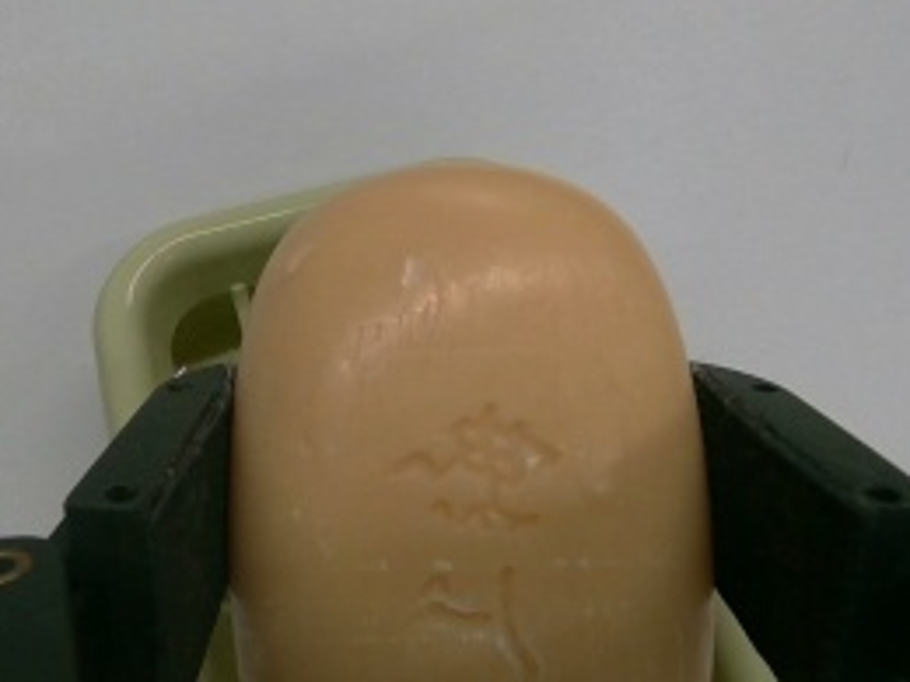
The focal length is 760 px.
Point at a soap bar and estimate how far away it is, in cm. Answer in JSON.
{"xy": [470, 522], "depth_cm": 7.4}
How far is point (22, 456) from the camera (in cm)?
14.8
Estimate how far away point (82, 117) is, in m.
0.179
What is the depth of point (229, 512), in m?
0.086
